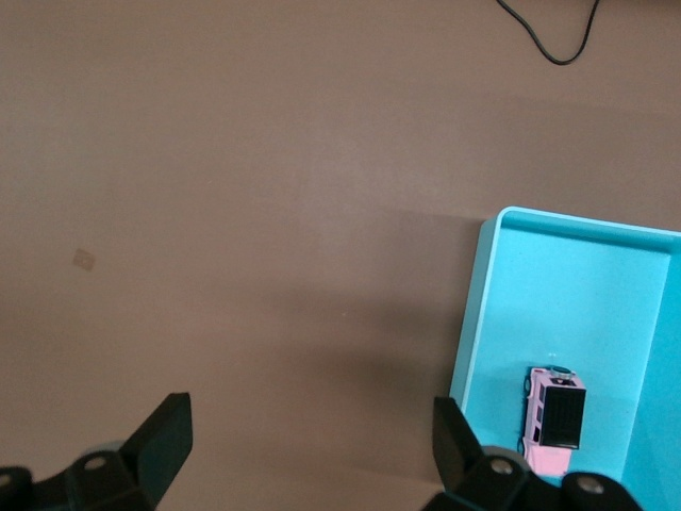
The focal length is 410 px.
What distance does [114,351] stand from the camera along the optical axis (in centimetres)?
55.0

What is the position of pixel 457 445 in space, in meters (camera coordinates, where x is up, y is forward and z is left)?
(-0.053, 0.116, -0.032)

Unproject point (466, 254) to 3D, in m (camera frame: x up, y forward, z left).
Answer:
(0.003, 0.502, -0.150)

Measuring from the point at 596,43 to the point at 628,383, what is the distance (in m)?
0.41

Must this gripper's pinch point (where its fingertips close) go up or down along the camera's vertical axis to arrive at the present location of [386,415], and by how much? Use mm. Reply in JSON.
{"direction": "down", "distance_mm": 141}

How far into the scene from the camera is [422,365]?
514 mm

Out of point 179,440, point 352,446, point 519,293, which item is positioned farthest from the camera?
point 352,446

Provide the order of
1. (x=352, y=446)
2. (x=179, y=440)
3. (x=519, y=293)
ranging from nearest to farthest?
(x=179, y=440) < (x=519, y=293) < (x=352, y=446)

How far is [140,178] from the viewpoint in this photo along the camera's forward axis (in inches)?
21.03

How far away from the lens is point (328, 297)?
0.52 meters

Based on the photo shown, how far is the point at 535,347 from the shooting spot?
1.634ft

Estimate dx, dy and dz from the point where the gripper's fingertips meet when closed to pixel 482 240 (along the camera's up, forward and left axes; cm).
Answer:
(8.0, 31.4, -17.2)

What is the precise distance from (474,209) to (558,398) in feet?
0.76

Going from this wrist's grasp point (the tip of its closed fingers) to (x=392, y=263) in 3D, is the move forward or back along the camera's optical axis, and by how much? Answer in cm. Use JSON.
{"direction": "forward", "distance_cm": 34.7}

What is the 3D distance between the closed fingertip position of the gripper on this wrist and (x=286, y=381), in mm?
385

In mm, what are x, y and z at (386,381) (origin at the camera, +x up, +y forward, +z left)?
(-157, 519, -55)

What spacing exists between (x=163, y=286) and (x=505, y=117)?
480 millimetres

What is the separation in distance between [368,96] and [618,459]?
53.5 centimetres

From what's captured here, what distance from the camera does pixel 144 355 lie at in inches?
21.52

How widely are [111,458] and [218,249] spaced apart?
438 mm

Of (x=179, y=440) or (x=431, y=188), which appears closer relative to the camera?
(x=179, y=440)

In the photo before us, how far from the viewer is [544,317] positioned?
49.5cm

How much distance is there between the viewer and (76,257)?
0.55 m

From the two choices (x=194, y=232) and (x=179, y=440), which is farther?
(x=194, y=232)

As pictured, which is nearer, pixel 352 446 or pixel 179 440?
pixel 179 440

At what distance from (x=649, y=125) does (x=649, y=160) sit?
4.1 cm

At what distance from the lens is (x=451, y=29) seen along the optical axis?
0.49m
